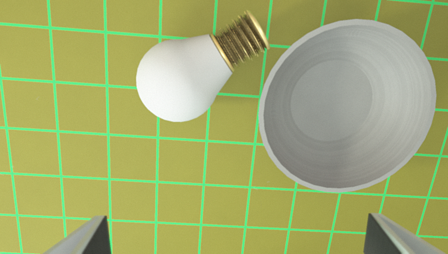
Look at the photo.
the bowl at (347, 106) left/right of gripper - right
the bulb L/R of the fingertips - left
the bulb along-axis offset from the gripper tips - 8.3 cm
left or right from the gripper to the spot at (430, 135) - right
gripper lateral delta to the spot at (368, 128) - 9.5 cm right
